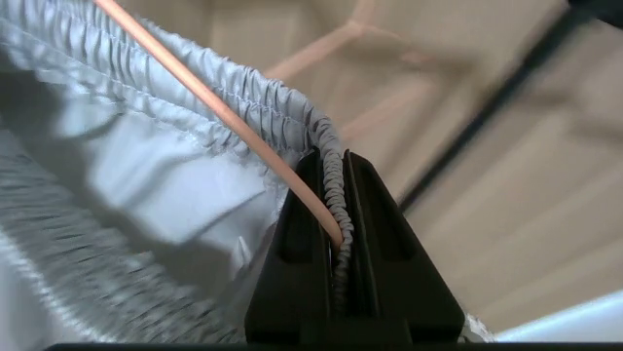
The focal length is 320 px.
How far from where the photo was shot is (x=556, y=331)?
908 millimetres
